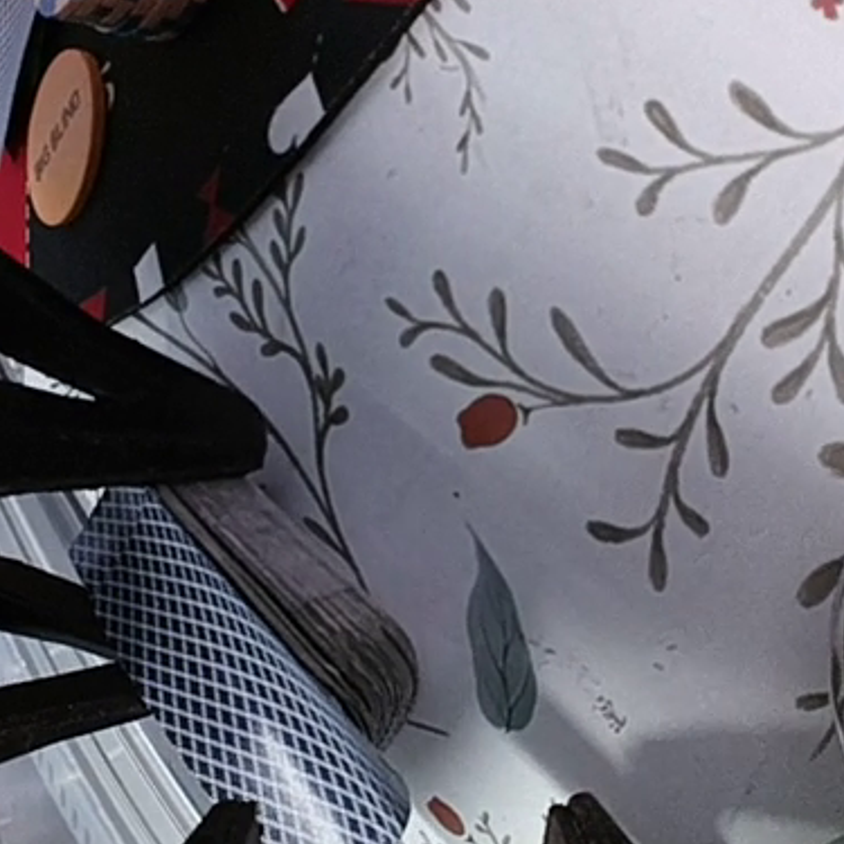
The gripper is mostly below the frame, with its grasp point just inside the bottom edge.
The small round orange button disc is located 18.2 cm from the end effector's fingertips.
